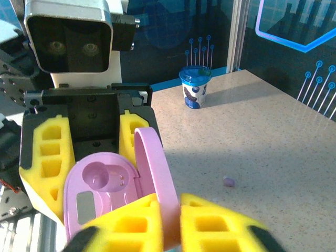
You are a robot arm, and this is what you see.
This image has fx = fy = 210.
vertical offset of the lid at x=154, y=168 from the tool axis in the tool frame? 1.9 centimeters up.
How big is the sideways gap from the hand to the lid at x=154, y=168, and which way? 0.7 centimeters left.
